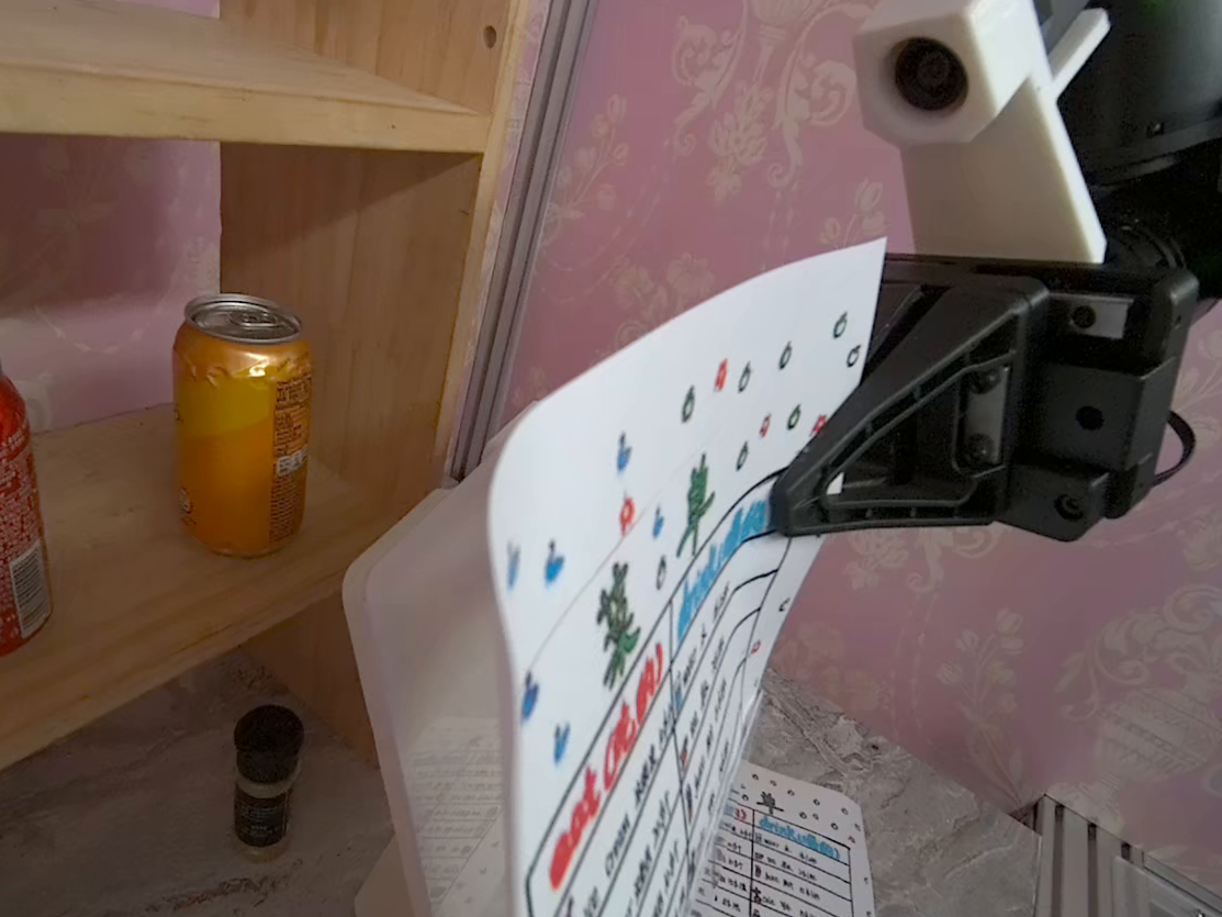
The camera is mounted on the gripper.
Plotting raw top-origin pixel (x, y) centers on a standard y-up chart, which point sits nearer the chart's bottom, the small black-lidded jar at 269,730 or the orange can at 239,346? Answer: the orange can
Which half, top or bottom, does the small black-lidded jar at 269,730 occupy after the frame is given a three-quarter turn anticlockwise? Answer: top
